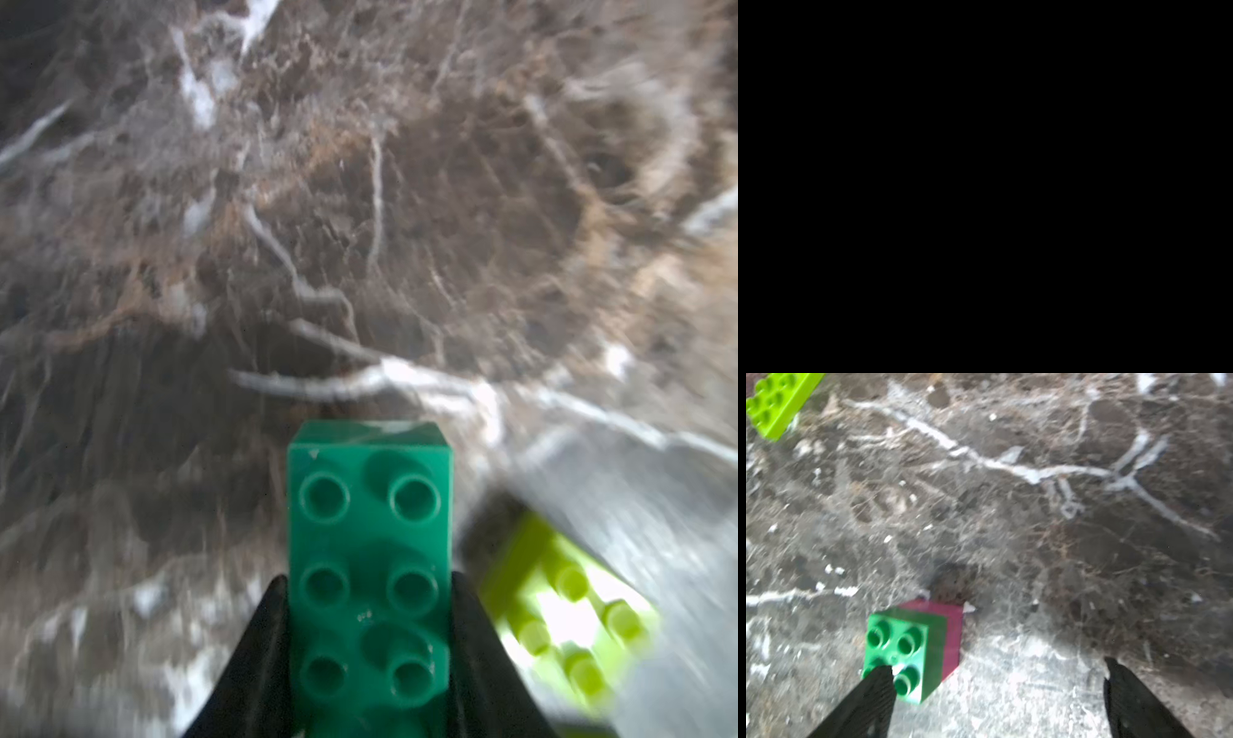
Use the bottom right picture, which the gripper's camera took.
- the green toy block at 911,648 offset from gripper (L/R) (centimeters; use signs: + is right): -3.8
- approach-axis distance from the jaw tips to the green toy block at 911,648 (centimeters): 2.4
